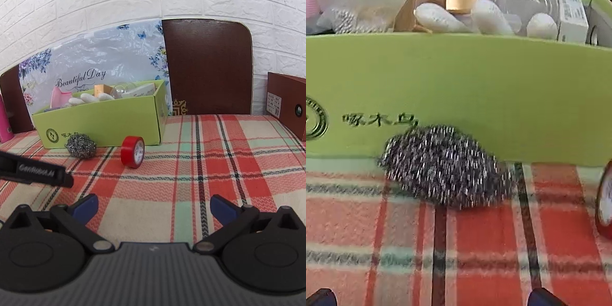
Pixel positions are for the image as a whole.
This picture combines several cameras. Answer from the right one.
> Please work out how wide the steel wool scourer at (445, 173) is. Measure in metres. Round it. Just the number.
0.04
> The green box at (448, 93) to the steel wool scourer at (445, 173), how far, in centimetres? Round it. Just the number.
5
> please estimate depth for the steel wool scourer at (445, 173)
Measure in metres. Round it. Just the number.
0.20
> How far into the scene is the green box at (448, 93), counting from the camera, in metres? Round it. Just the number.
0.22
